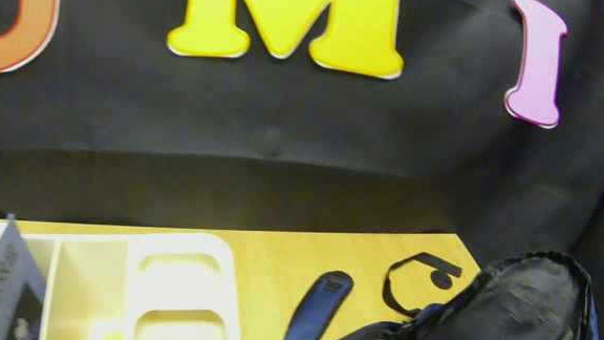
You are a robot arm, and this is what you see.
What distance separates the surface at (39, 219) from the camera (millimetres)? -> 485 millimetres.
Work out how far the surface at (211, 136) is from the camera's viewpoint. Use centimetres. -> 47.6 centimetres.
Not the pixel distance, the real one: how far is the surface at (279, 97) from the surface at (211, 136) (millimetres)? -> 120 millimetres.
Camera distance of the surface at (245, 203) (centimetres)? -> 56.4 centimetres.
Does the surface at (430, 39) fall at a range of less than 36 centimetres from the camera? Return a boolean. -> False
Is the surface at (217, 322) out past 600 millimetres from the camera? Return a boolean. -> False
